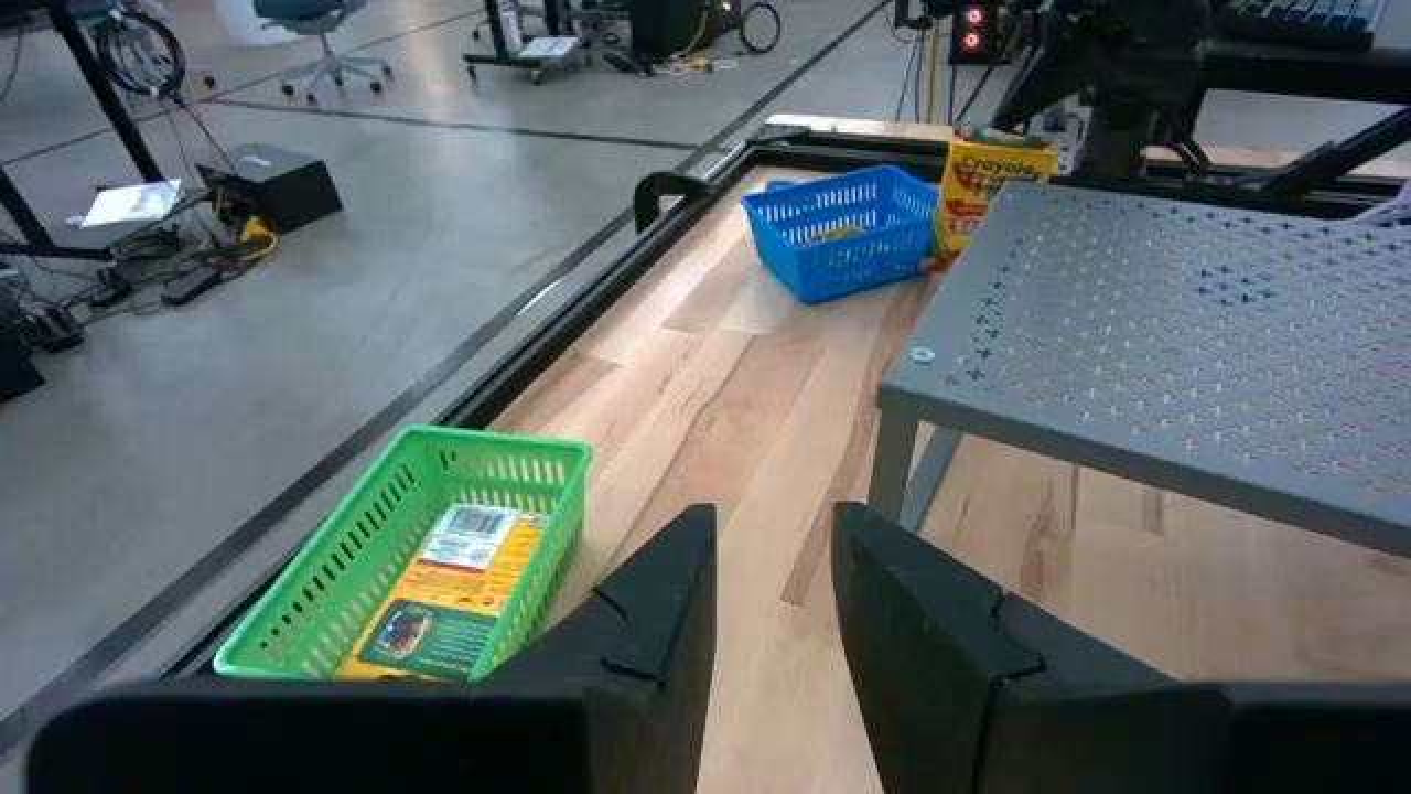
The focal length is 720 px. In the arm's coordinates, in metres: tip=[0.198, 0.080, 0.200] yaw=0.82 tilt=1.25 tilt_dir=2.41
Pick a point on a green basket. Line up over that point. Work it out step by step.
Green basket: pixel (444, 466)
Where the gripper would land: below the image
Gap right in the image ≈ -0.174 m
Gap up in the image ≈ 0.215 m
Image right, in the arm's axes = (cos(yaw), sin(yaw)) = (cos(0.82), sin(0.82)) = (0.682, 0.731)
Image up, in the arm's axes = (-sin(yaw), cos(yaw)) = (-0.731, 0.682)
Move = gap right * image right + gap up * image up = -0.174 * (0.682, 0.731) + 0.215 * (-0.731, 0.682) = (-0.276, 0.019) m
New position = tip + move = (0.198, 0.080) + (-0.276, 0.019) = (-0.078, 0.099) m
Distance to move = sqrt((-0.276)^2 + 0.019^2) = 0.277 m
Lined up before moving (within 0.02 m)? 0.277 >= 0.02, so no
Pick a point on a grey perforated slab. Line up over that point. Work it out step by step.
Grey perforated slab: pixel (1169, 338)
Where the gripper would land: below the image
Gap right in the image ≈ 0.167 m
Gap up in the image ≈ 0.164 m
Image right, in the arm's axes = (cos(yaw), sin(yaw)) = (cos(0.82), sin(0.82)) = (0.682, 0.731)
Image up, in the arm's axes = (-sin(yaw), cos(yaw)) = (-0.731, 0.682)
Move = gap right * image right + gap up * image up = 0.167 * (0.682, 0.731) + 0.164 * (-0.731, 0.682) = (-0.006, 0.234) m
New position = tip + move = (0.198, 0.080) + (-0.006, 0.234) = (0.192, 0.314) m
Distance to move = sqrt((-0.006)^2 + 0.234^2) = 0.234 m
Lined up before moving (within 0.02 m)? 0.234 >= 0.02, so no
